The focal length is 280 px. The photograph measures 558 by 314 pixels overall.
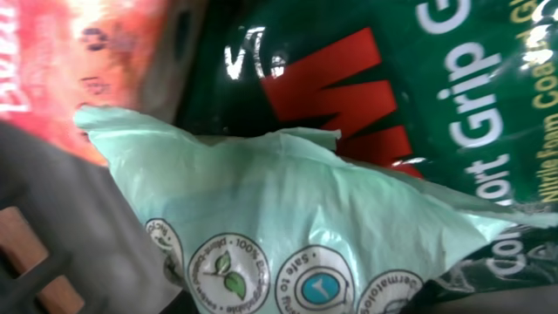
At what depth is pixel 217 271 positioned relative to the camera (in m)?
0.061

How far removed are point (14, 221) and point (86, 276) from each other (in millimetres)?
36

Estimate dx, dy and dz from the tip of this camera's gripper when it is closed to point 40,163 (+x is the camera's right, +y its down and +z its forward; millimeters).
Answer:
(-95, -31, 16)

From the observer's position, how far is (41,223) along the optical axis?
0.368ft

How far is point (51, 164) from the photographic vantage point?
0.113 m

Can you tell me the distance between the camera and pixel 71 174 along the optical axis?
116 mm

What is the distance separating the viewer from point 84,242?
0.396ft

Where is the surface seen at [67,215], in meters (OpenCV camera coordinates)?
(-0.089, 0.024, 0.117)

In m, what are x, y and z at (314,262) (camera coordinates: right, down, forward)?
(0.007, 0.022, 0.060)

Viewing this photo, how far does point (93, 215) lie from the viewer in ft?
0.395

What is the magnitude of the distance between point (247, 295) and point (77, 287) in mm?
105

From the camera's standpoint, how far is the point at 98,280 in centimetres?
12.4

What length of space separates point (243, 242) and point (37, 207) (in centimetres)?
10.2

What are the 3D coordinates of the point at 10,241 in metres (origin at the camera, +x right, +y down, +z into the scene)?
(-0.101, 0.031, 0.105)

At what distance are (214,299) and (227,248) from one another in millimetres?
11

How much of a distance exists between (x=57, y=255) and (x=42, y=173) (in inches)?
1.37

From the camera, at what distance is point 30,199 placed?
11.0 cm

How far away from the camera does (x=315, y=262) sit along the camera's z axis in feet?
0.197
